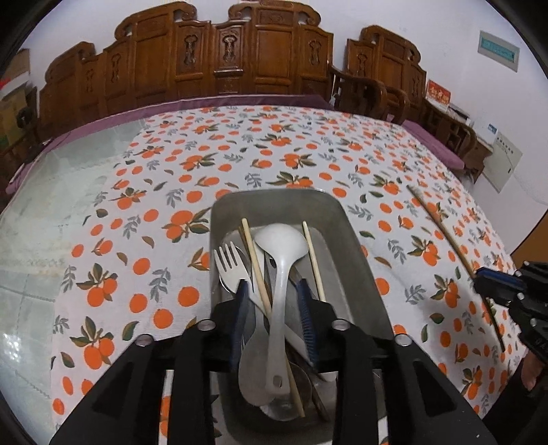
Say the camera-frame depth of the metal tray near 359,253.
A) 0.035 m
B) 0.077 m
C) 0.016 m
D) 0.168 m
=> D
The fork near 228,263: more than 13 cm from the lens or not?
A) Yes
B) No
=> A
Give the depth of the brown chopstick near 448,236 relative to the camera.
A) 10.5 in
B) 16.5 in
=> A
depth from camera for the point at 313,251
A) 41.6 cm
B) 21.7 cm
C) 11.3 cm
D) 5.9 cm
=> B
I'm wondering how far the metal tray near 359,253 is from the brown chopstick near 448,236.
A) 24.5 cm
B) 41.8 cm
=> A
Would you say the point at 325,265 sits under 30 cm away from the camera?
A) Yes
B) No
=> A
